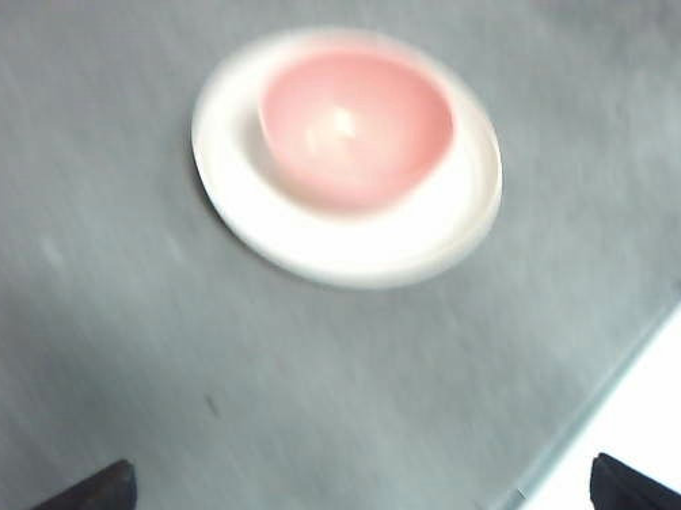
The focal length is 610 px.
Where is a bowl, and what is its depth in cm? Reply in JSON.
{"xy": [357, 121], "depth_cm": 43.3}
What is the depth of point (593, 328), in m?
0.400
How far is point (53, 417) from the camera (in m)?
0.321
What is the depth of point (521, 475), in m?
0.350
